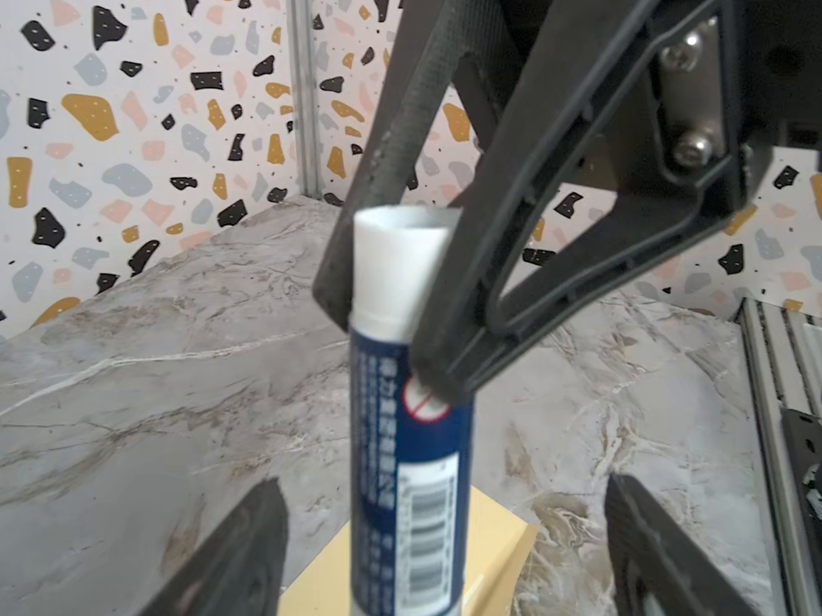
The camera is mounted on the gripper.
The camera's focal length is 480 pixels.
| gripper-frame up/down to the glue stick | Up: 2 cm |
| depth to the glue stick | 8 cm |
